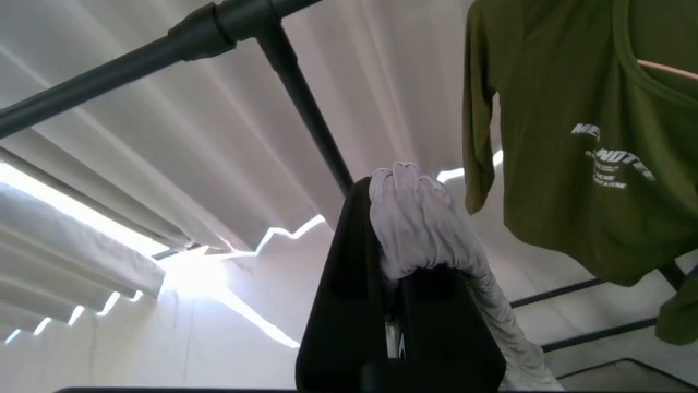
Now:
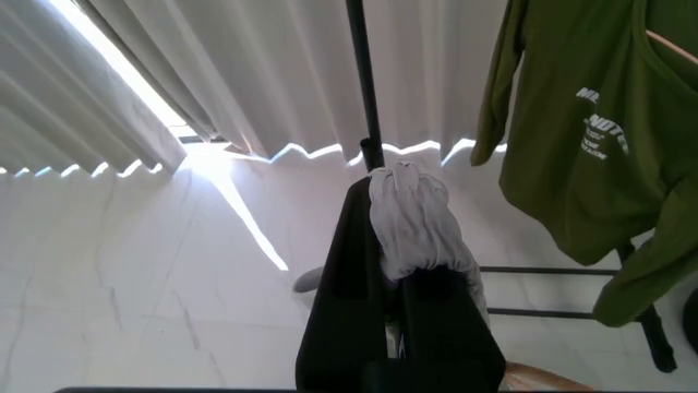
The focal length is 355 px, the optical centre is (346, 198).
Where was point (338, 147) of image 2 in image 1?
[321, 219]
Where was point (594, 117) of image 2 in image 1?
[602, 151]
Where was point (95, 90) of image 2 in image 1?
[49, 240]
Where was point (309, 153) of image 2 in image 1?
[292, 233]
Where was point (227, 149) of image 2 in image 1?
[206, 252]
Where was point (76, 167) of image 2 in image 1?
[49, 320]
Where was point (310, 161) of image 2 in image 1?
[295, 241]
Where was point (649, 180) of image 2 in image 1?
[689, 203]
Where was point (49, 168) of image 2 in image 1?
[19, 331]
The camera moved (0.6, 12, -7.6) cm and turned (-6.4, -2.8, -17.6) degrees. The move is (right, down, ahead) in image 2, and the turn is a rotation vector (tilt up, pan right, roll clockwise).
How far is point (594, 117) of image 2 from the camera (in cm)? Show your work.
In image 1: (602, 151)
Lens distortion: small
With the camera's turn undone = (602, 151) rotated by (6.4, 2.8, 17.6) degrees = (640, 195)
Parallax in y = 195 − 117 = 78 px
Pixels from centre = 195 − 198 = -3 px
Depth = (focal length × move down − pixels from centre × move ahead) ÷ parallax = (355 × 12 − (-3) × (-7.6)) ÷ 78 = (4260 − 22.8) ÷ 78 = 4237.2 ÷ 78 = 54.3 cm
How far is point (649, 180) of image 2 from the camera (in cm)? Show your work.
In image 1: (689, 203)
Lens distortion: small
With the camera's turn undone = (689, 203) rotated by (6.4, 2.8, 17.6) degrees = (707, 274)
Parallax in y = 274 − 180 = 94 px
Pixels from centre = 274 − 198 = 76 px
Depth = (focal length × move down − pixels from centre × move ahead) ÷ parallax = (355 × 12 − 76 × (-7.6)) ÷ 94 = (4260 − (-577.6)) ÷ 94 = 4837.6 ÷ 94 = 51.5 cm
